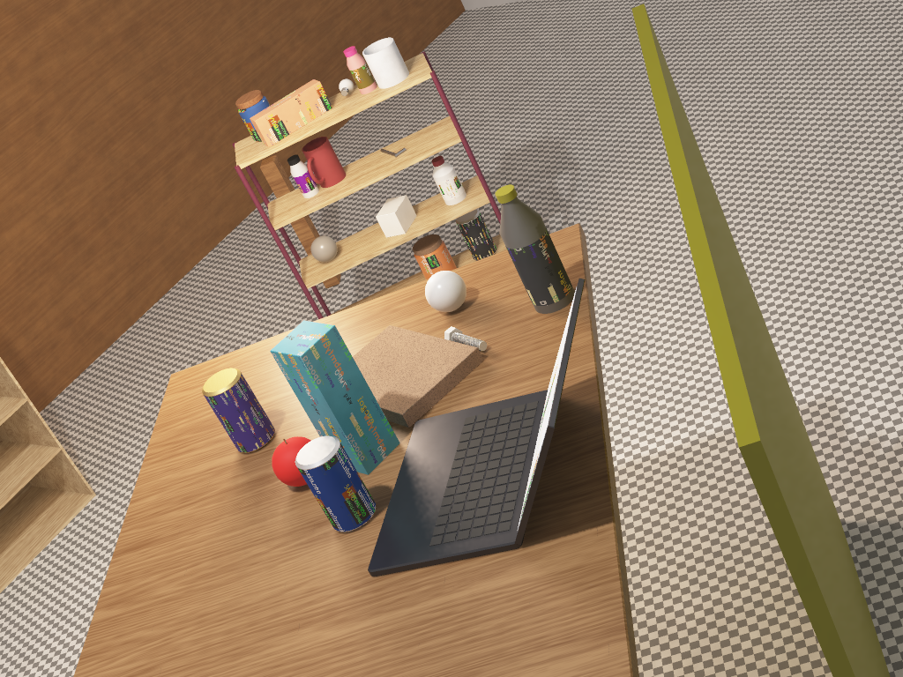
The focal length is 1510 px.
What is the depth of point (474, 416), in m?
2.122
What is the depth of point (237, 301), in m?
4.762
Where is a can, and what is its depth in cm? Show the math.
Location: (238, 410)
Edges: (216, 373), (261, 448)
Span in pixels = sqrt((261 - 216)**2 + (448 - 373)**2) = 87 px
True span ~ 13.4 cm
Distance from the camera = focal length * true span / span in pixels = 1510 * 13.4 / 87 = 232.6 cm
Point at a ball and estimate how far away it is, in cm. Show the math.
Location: (445, 291)
Edges: (425, 291), (466, 291)
Span in pixels = 466 - 425 = 41 px
True span ~ 6.4 cm
Distance from the camera = focal length * true span / span in pixels = 1510 * 6.4 / 41 = 235.7 cm
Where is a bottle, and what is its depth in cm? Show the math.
Location: (533, 254)
Edges: (502, 186), (559, 310)
Span in pixels = sqrt((559 - 502)**2 + (310 - 186)**2) = 136 px
True span ~ 21.1 cm
Distance from the camera = focal length * true span / span in pixels = 1510 * 21.1 / 136 = 234.3 cm
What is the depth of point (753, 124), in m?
4.286
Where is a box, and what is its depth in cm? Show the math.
Location: (335, 393)
Edges: (296, 328), (376, 465)
Span in pixels = sqrt((376 - 296)**2 + (465 - 328)**2) = 159 px
True span ~ 22.8 cm
Distance from the camera = focal length * true span / span in pixels = 1510 * 22.8 / 159 = 216.5 cm
